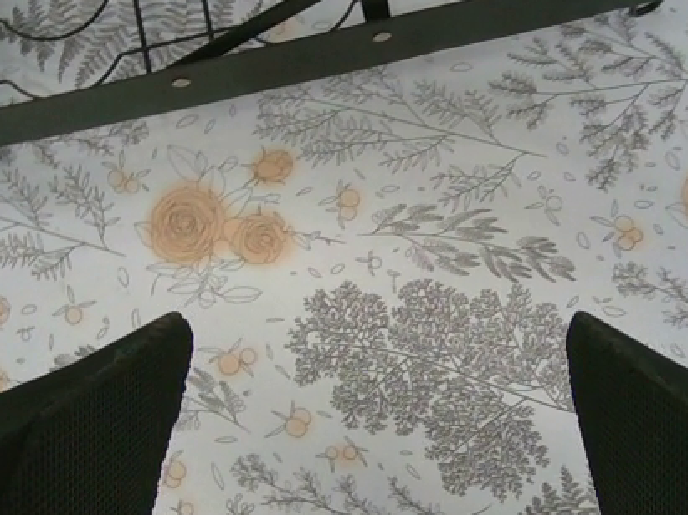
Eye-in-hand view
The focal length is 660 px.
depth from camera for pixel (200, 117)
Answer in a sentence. The camera is 36.2 cm from pixel (200, 117).
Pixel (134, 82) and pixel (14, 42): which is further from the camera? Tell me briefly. Looks like pixel (14, 42).
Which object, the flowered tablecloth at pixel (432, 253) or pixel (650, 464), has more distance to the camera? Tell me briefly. the flowered tablecloth at pixel (432, 253)
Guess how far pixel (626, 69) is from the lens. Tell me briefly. Maybe 33.5 cm.
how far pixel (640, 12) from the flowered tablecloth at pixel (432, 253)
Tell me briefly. About 16.9 cm.
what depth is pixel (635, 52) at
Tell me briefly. 33.5 cm from the camera.
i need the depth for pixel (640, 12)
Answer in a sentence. I'd say 33.6 cm.
